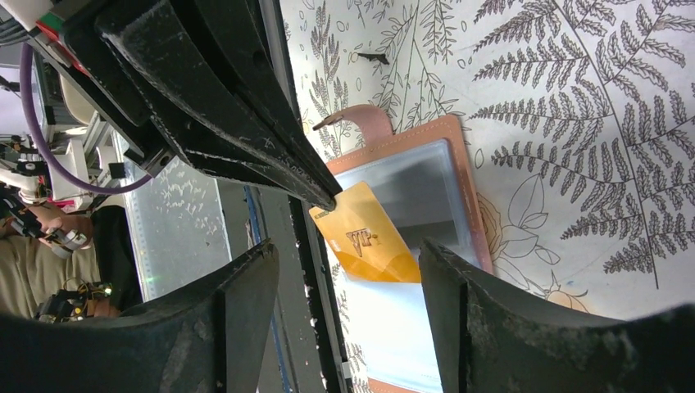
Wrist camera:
How far is the gold VIP card at (358, 229) from my fingertips?
Answer:
3cm
